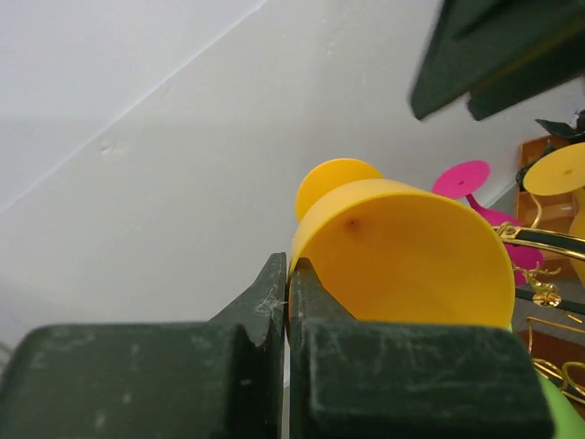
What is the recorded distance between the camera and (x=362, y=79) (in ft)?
2.13

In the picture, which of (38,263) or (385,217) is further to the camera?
(38,263)

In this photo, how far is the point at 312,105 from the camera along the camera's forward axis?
0.64 meters

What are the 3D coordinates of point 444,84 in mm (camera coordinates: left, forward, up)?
(-67, 160, 60)

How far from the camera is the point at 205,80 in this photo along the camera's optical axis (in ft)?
1.91

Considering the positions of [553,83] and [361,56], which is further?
[361,56]

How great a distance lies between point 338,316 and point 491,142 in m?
0.81

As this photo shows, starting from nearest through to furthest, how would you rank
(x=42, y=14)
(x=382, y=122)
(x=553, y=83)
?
(x=553, y=83) → (x=42, y=14) → (x=382, y=122)

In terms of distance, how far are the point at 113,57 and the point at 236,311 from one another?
582 mm

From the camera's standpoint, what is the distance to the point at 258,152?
0.63 metres

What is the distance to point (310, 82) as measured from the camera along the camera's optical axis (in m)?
0.63

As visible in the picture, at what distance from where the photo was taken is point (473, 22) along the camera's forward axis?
0.478 feet

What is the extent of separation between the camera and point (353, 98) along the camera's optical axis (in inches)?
25.77

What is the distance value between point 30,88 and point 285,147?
0.39 m

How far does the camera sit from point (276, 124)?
2.067 ft

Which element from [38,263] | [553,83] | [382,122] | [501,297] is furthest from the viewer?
[382,122]

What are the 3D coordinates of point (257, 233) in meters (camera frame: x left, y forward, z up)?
(0.065, 0.673, -0.027)

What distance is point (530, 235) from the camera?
29.6 centimetres

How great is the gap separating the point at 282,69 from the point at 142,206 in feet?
1.07

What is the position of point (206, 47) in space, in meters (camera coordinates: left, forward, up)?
(0.134, 0.570, 0.269)

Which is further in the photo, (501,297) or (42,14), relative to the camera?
(42,14)

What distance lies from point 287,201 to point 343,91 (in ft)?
0.72

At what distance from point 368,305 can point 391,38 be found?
0.61 m
